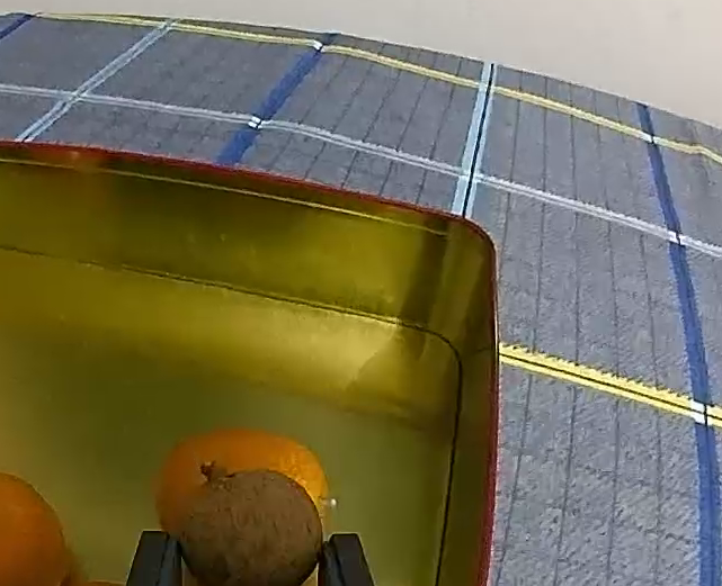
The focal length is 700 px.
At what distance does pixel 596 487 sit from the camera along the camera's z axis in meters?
0.20

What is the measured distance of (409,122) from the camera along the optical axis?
0.35 meters

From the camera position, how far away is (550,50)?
52.9 centimetres

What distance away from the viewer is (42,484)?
169 mm

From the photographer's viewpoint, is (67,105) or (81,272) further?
(67,105)

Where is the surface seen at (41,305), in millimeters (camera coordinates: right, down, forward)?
(-107, 3, 217)

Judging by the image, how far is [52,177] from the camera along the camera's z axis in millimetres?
211

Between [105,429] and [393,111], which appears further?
[393,111]

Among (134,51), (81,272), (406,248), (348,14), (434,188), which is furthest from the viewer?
(348,14)

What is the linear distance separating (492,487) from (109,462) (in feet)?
0.35

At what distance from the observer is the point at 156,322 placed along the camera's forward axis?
0.22 metres

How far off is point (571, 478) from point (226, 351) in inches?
4.47

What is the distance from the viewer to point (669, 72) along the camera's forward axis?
0.52m

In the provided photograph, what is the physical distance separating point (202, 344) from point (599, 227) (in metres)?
0.19

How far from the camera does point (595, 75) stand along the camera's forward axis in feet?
1.75

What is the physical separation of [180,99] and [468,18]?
28.5 centimetres

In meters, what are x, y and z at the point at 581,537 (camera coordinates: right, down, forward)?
(0.065, 0.067, 0.183)

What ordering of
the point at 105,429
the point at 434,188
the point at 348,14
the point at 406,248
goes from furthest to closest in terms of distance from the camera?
the point at 348,14 → the point at 434,188 → the point at 406,248 → the point at 105,429

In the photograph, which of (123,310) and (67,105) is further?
(67,105)

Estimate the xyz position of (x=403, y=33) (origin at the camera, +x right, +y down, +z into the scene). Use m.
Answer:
(0.040, -0.212, 0.540)

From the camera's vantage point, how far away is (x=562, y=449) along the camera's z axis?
20.6 centimetres

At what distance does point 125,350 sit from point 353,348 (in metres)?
0.07

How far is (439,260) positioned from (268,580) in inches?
4.82
